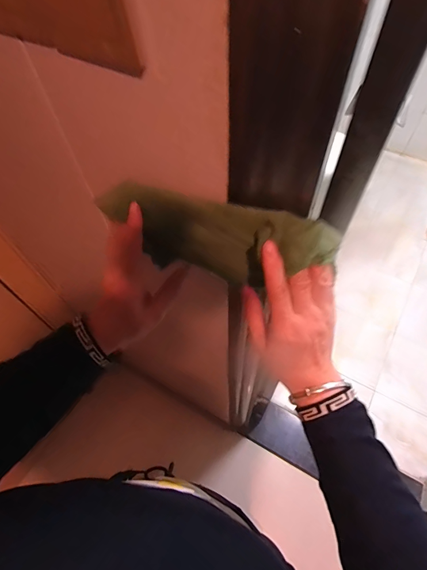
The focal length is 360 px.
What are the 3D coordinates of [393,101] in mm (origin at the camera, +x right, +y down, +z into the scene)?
(123, -126, 244)

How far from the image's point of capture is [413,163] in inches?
62.35

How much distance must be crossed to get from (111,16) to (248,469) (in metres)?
1.225

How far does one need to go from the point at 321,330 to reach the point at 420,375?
109.1 cm

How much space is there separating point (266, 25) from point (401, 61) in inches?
3.91

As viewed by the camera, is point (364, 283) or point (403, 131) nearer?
point (364, 283)

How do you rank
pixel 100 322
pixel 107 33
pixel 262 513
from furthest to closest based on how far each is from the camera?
1. pixel 262 513
2. pixel 100 322
3. pixel 107 33

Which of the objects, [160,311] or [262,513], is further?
[262,513]

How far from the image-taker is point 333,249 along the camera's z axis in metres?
0.295

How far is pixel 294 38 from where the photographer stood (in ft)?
0.627

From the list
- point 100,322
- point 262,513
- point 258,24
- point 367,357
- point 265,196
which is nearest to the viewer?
point 258,24

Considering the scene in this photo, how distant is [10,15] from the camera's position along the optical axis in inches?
9.80

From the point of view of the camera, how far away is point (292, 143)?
0.250 m

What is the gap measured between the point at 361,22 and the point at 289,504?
48.84 inches

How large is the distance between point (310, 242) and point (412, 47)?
13.7cm

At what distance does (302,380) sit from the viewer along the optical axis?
0.331 metres

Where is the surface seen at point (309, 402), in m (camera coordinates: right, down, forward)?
(0.090, 0.110, 0.333)

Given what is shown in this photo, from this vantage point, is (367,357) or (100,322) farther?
(367,357)

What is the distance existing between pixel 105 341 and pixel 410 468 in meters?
1.138

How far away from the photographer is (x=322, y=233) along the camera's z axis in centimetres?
28.7

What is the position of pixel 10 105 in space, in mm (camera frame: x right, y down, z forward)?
(-340, -299, 596)

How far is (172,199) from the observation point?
308 mm
